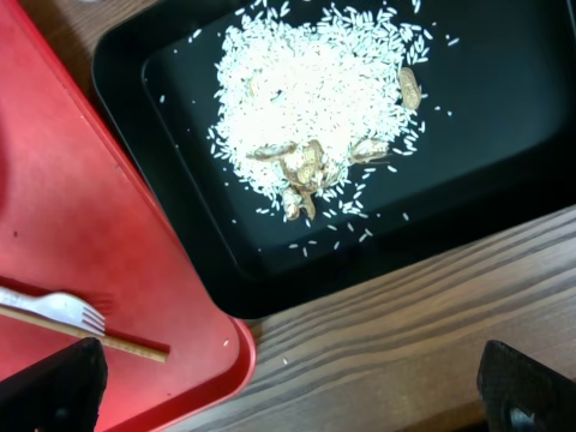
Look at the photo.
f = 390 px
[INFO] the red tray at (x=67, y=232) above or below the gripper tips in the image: above
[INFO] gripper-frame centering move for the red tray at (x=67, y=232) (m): left by 0.165; down by 0.058
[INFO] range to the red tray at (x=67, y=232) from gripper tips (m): 0.250
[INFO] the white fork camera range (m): 0.295
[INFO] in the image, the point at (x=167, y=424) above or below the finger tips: below
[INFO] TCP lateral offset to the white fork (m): left by 0.179
